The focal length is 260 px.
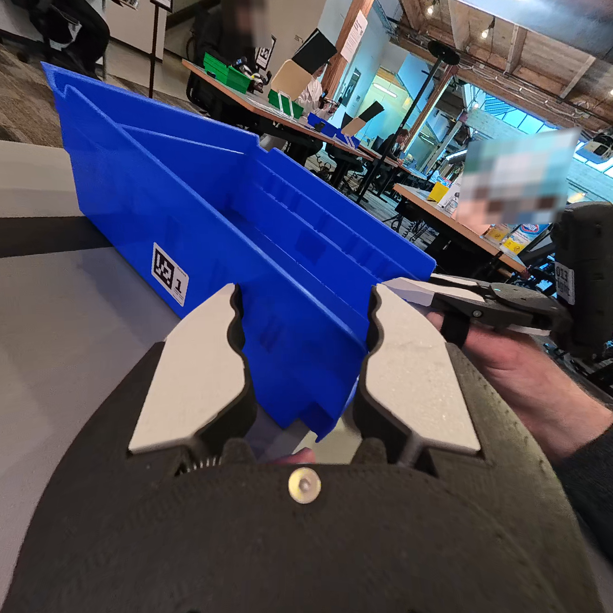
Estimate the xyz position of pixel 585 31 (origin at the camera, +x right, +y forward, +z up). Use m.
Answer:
(2.668, 2.463, 2.631)

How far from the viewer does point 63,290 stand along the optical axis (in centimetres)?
17.7

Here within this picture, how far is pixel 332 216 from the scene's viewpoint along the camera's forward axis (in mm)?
302

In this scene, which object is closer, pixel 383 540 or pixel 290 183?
pixel 383 540

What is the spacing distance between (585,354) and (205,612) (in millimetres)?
308

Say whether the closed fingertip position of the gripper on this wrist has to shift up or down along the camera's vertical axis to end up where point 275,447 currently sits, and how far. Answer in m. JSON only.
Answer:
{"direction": "down", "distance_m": 0.100}

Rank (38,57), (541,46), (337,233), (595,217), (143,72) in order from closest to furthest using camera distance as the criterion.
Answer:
(595,217) → (337,233) → (38,57) → (143,72) → (541,46)

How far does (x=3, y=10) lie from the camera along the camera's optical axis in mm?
2460

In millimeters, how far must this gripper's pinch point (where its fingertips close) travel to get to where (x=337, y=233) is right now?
184

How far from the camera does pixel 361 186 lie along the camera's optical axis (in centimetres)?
434.0

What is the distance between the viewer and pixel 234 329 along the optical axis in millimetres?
97

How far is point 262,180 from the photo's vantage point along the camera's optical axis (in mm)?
336

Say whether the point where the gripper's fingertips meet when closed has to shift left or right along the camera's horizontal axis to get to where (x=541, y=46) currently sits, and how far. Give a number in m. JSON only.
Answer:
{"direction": "right", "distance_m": 4.069}

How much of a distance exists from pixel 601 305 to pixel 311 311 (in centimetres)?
23.7

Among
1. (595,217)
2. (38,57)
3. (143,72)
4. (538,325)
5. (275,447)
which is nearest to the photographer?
(275,447)

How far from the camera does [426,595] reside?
0.122ft

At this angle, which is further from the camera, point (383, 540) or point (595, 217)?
point (595, 217)

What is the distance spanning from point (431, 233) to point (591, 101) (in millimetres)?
4114

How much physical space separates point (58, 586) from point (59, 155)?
402 mm

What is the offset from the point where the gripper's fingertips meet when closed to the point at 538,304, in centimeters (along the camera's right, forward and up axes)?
(19.5, 7.3, -0.9)

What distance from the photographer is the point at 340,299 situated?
32.3 centimetres

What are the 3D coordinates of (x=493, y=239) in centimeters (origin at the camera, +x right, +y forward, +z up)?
(99.9, 137.2, 35.7)

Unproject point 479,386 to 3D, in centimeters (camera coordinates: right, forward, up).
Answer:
(4.9, 7.3, -2.3)

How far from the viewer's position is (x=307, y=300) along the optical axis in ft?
0.389

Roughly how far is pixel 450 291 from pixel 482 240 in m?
1.260

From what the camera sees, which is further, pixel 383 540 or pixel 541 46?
pixel 541 46

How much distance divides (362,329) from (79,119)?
293 mm
